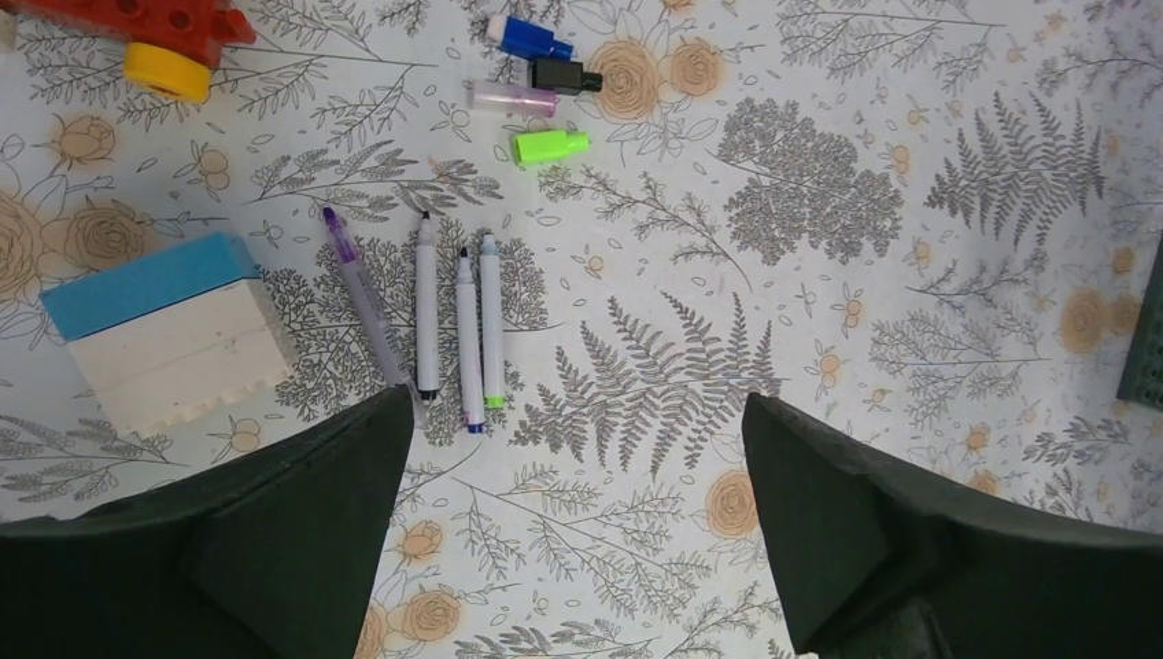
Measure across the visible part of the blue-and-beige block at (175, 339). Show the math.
Actual size ≈ 6.2 cm
Endpoints: (143, 258), (205, 413)
Size in pixels = √((205 - 143)² + (413 - 258)²) = 167 px
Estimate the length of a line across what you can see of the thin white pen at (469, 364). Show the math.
Actual size ≈ 8.6 cm
Endpoints: (462, 249), (474, 432)
Size in pixels = √((474 - 462)² + (432 - 249)²) = 183 px
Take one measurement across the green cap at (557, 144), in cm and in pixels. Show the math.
Actual size ≈ 3.6 cm
Endpoints: (514, 150), (588, 141)
Size in pixels = √((588 - 514)² + (150 - 141)²) = 75 px
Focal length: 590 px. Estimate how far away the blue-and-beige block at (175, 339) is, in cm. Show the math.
Distance from the camera = focal length · actual size / size in pixels = 590 · 6.2 / 167 = 21.9 cm
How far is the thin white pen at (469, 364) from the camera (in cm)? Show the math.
Distance from the camera = focal length · actual size / size in pixels = 590 · 8.6 / 183 = 27.7 cm
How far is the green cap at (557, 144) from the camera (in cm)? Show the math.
Distance from the camera = focal length · actual size / size in pixels = 590 · 3.6 / 75 = 28.3 cm
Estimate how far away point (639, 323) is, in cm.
30.9
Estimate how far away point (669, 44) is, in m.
0.301
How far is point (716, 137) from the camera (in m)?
0.313
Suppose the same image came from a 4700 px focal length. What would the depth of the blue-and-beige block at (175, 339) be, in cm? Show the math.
Distance from the camera = focal length · actual size / size in pixels = 4700 · 6.2 / 167 = 174.5 cm
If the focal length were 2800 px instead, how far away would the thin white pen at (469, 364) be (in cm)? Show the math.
Distance from the camera = focal length · actual size / size in pixels = 2800 · 8.6 / 183 = 131.6 cm
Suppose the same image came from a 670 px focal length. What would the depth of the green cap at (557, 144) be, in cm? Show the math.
Distance from the camera = focal length · actual size / size in pixels = 670 · 3.6 / 75 = 32.2 cm
